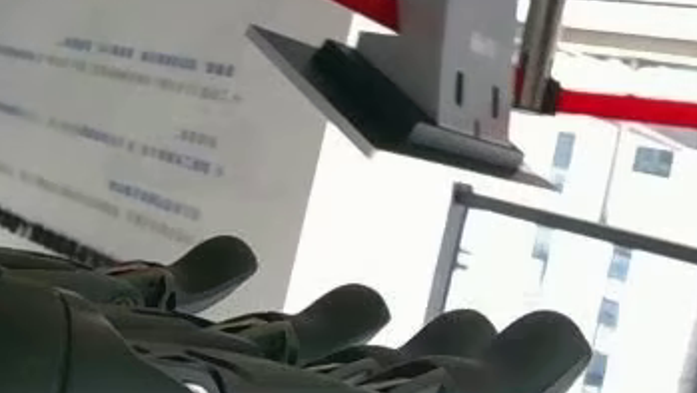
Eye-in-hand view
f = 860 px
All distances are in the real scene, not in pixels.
point-to-point distance the point at (x=366, y=252)–the point at (x=388, y=226): 16 cm.
the point at (x=366, y=252) range from camera: 354 cm.
the point at (x=162, y=186) depth beyond the point at (x=410, y=48): 241 cm.
the point at (x=388, y=226) z-depth: 363 cm.
the point at (x=398, y=210) range from camera: 366 cm.
distance from the point at (x=398, y=210) to the point at (x=162, y=186): 100 cm.
distance from camera to the point at (x=170, y=32): 371 cm.
